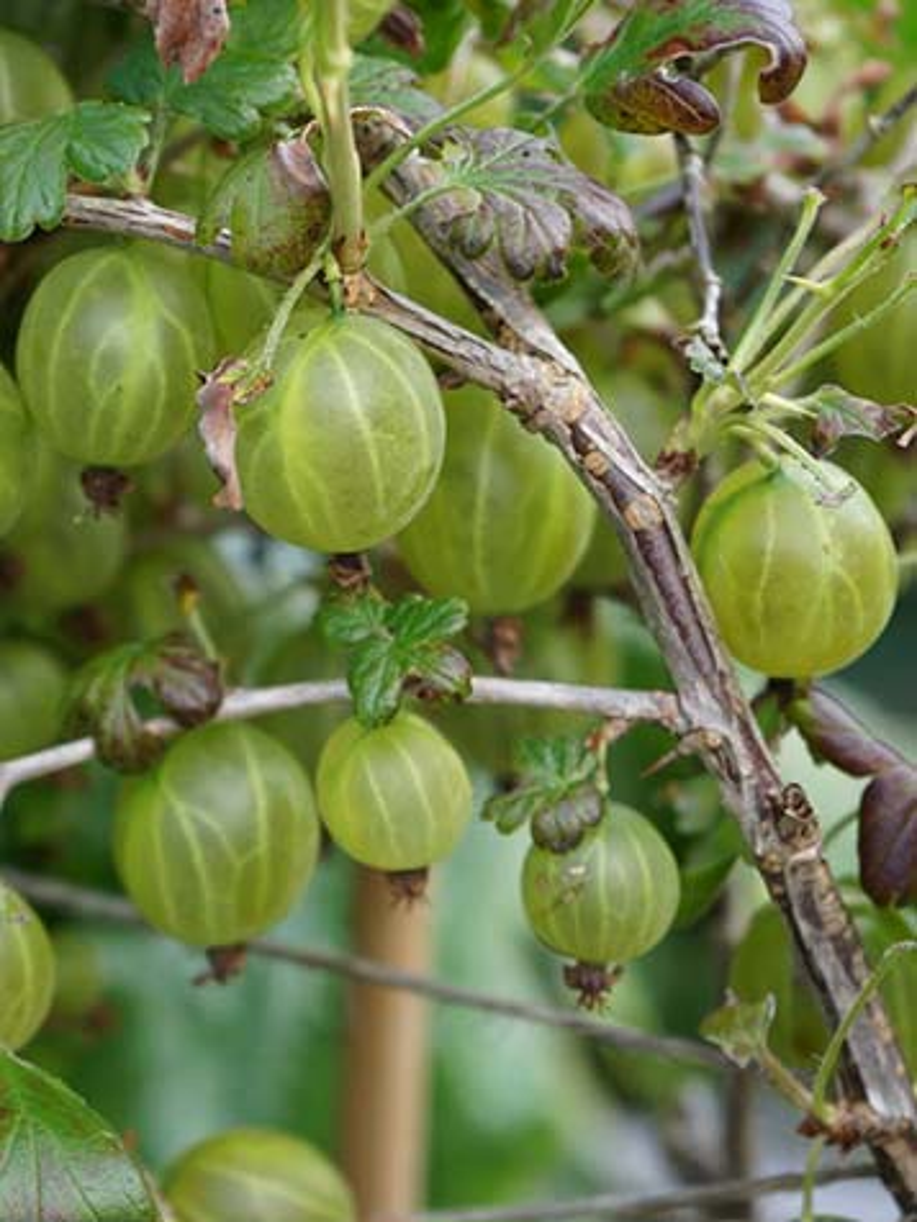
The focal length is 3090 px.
From the viewpoint of this photo, the thin twig at column 699, row 242 is 31 cm away.
The estimated depth of the unripe gooseberry at column 342, row 437 from the camera is 27 cm.
Looking through the camera, the leaf at column 530, row 206 is about 27 cm away.
Checking the brown withered leaf at column 224, row 422 against the point at column 134, row 743, the farther from the camera turns out to be the point at column 134, row 743.
